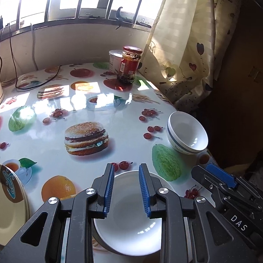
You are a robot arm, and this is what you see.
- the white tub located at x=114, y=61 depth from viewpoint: 42 cm
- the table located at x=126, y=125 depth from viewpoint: 30 cm
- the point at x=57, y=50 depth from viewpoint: 39 cm
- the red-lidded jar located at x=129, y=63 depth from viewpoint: 37 cm
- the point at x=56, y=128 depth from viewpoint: 24 cm
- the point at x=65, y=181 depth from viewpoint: 18 cm
